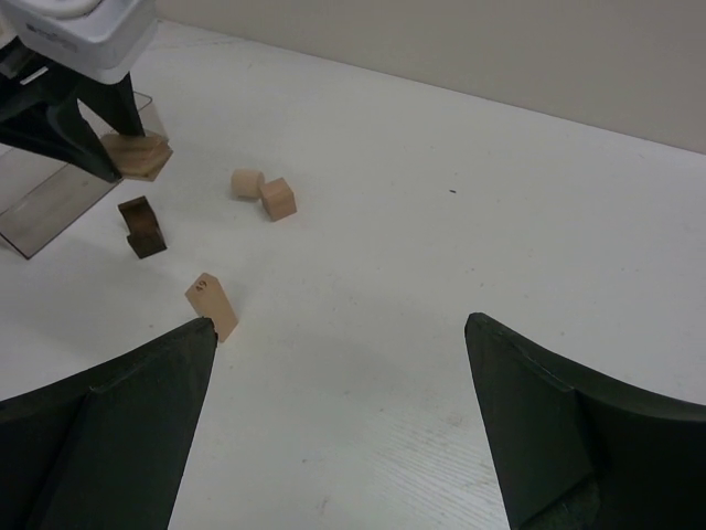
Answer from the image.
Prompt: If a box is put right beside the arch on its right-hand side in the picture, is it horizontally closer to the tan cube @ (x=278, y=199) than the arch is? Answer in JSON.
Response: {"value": "yes"}

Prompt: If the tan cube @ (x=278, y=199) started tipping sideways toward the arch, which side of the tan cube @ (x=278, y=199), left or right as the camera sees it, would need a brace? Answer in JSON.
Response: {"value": "left"}

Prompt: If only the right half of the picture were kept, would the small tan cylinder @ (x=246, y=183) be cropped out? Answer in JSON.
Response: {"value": "yes"}

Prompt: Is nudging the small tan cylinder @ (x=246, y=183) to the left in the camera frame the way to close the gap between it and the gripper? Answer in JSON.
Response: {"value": "no"}

